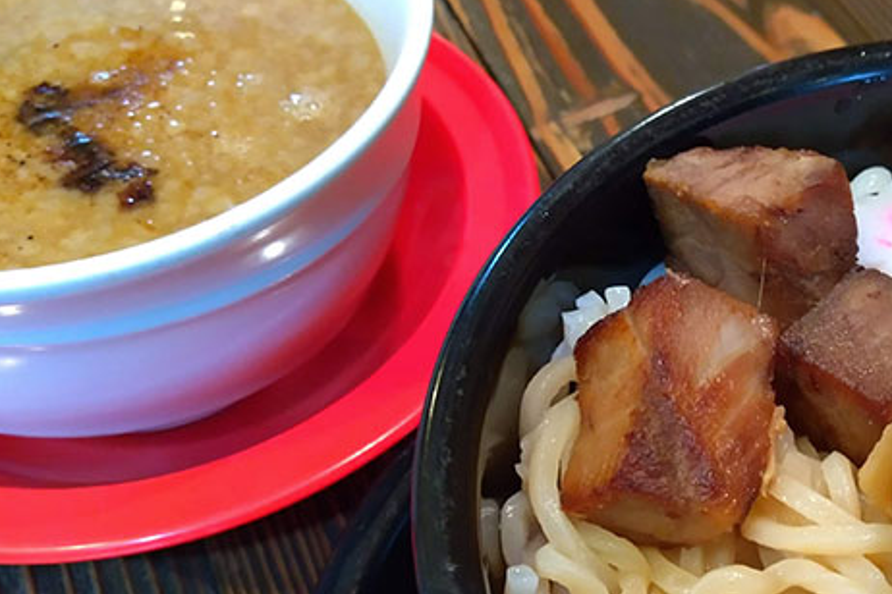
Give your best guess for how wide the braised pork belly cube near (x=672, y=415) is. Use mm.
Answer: 29 mm
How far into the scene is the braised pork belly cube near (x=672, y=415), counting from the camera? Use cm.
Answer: 24.2 cm
